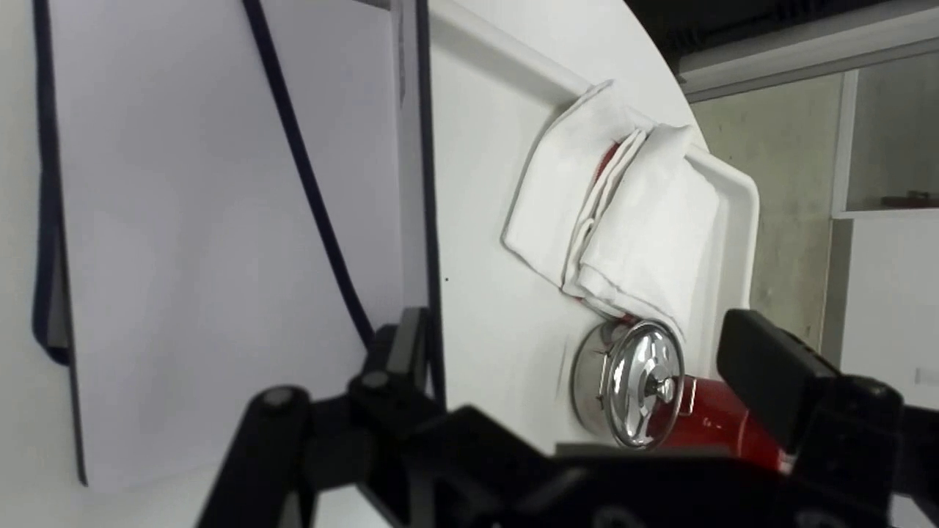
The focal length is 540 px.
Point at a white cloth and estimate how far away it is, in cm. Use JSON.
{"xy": [595, 123], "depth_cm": 37.8}
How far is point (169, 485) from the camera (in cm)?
22.9
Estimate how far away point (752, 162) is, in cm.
217.2
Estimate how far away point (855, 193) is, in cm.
268.6
